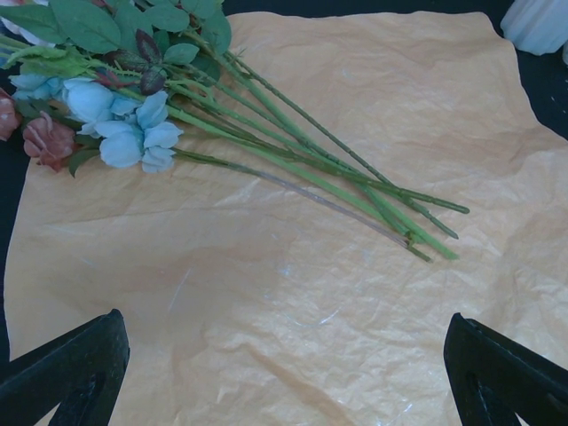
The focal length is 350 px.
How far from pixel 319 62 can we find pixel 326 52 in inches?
0.74

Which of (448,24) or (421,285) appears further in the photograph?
(448,24)

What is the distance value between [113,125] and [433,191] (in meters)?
0.30

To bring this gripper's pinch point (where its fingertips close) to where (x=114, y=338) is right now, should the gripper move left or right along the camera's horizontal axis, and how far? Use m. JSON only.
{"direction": "left", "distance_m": 0.044}

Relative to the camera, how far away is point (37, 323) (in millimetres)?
270

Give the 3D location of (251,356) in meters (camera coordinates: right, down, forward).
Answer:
(-0.026, 0.109, 0.270)

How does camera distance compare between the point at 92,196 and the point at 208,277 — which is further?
the point at 92,196

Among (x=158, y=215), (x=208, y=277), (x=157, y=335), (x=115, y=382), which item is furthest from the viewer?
(x=158, y=215)

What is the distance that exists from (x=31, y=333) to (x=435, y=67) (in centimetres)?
48.4

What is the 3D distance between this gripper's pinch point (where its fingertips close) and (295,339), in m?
0.20

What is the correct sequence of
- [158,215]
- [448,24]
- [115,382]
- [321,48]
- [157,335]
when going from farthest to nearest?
[448,24]
[321,48]
[158,215]
[157,335]
[115,382]

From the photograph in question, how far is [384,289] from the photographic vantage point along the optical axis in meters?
0.31

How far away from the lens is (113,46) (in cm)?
29.8

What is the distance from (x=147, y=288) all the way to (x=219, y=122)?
172 mm

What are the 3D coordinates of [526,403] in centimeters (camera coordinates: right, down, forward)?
(4.5, 3.5, 6.4)

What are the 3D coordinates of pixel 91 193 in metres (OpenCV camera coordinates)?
(-0.177, -0.020, 0.319)

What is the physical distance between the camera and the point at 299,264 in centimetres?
30.8

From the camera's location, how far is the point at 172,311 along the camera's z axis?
281 millimetres

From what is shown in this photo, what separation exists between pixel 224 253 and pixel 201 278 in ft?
0.10

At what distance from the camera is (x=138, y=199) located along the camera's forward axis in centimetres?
32.1

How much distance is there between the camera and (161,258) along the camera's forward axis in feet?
0.98

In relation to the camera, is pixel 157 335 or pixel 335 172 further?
pixel 335 172

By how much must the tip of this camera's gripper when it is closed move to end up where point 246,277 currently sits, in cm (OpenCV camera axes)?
(-3.3, 1.9, 20.2)

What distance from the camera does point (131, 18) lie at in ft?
0.98

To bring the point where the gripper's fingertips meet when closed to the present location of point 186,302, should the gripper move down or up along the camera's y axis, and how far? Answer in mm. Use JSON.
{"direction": "down", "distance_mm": 37}

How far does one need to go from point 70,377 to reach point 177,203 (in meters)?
0.26

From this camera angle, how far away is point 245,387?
0.26 m
